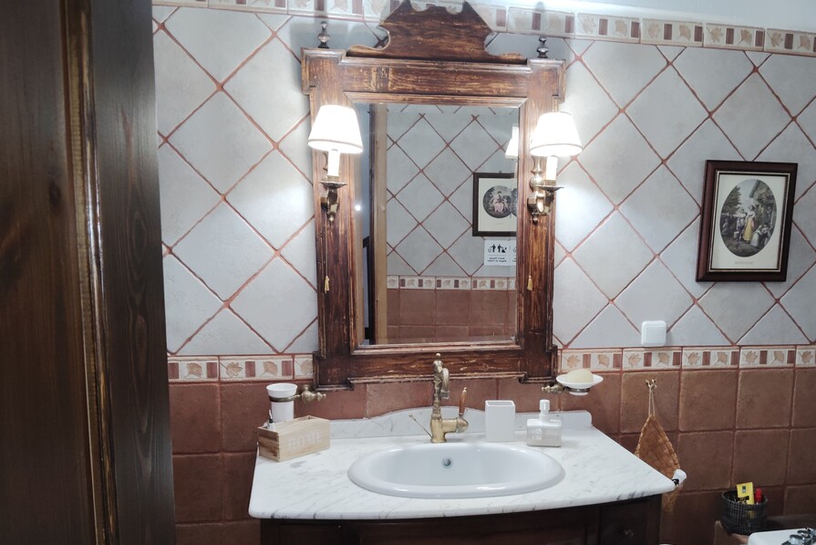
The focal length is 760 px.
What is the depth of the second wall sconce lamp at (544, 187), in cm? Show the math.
Edges: (552, 110), (548, 214)
Real size ~ 28.9 cm
Size in the image = sqrt((552 - 548)**2 + (214 - 110)**2) = 104 px
Depth = focal length * real size / size in the image = 760 * 28.9 / 104 = 211.2 cm
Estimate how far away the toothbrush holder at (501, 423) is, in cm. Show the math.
Edges: (499, 400), (499, 442)
Real size ~ 12.3 cm
Size in the image = 442 - 400 = 42 px
Depth = focal length * real size / size in the image = 760 * 12.3 / 42 = 222.6 cm
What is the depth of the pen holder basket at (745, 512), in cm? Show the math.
Edges: (720, 511), (766, 511)
Real size ~ 15.1 cm
Size in the image = 766 - 720 = 46 px
Depth = focal length * real size / size in the image = 760 * 15.1 / 46 = 249.5 cm
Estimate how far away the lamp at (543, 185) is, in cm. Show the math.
Edges: (553, 110), (548, 214)
Real size ~ 28.9 cm
Size in the image = sqrt((553 - 548)**2 + (214 - 110)**2) = 104 px
Depth = focal length * real size / size in the image = 760 * 28.9 / 104 = 211.2 cm
